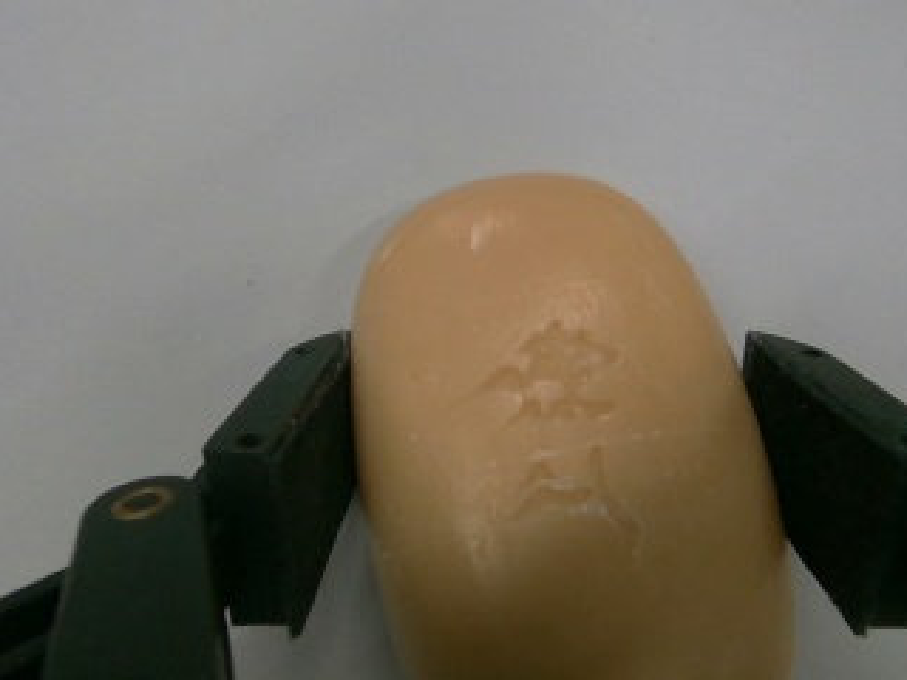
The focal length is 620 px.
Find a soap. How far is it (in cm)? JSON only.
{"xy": [565, 480], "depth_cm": 6.7}
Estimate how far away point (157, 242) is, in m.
0.117
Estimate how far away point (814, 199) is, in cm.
11.7
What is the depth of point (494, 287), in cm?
7.7
